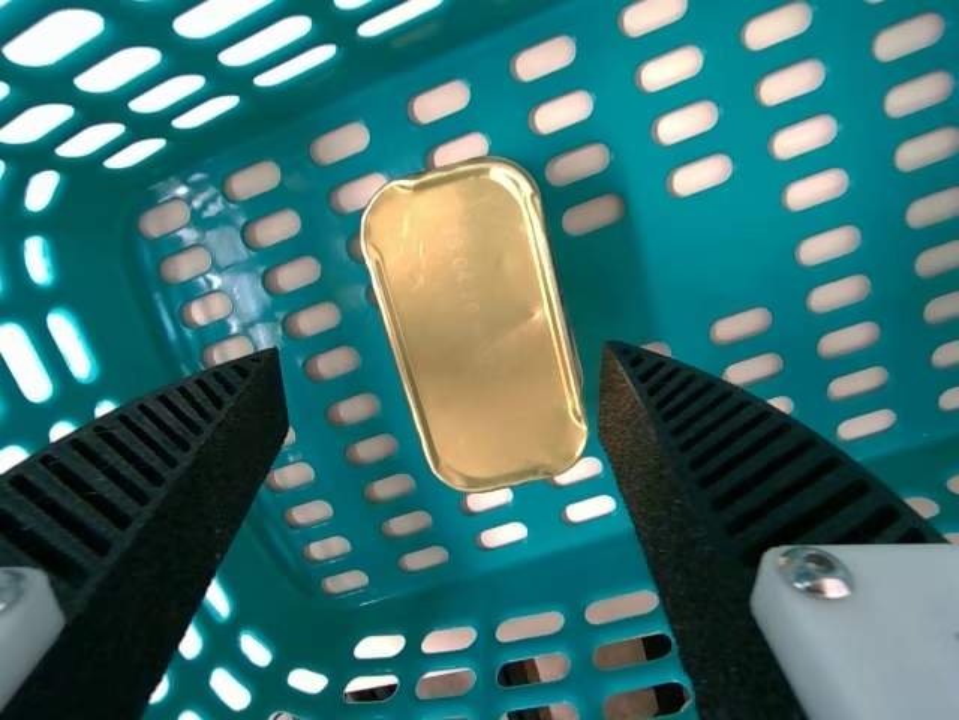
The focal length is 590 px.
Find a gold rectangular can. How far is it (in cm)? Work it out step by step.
Position in the image: (472, 324)
Edges: (437, 170), (513, 485)
Size in pixels = sqrt((513 - 437)**2 + (485 - 170)**2) = 324 px
Physical size ~ 9.4 cm
Depth = focal length * physical size / size in pixels = 590 * 9.4 / 324 = 17.1 cm
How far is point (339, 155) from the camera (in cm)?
20.4
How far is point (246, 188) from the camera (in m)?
0.210
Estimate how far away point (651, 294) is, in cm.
21.0
